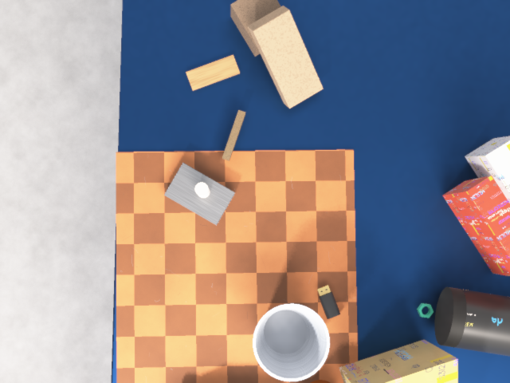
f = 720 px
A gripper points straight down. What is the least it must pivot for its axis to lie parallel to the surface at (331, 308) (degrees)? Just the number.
90
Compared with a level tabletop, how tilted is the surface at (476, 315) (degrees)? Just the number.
15
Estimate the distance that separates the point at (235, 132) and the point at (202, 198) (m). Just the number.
0.087
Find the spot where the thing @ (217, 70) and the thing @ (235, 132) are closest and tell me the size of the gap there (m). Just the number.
0.045
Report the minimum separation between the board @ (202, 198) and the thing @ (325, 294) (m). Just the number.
0.143
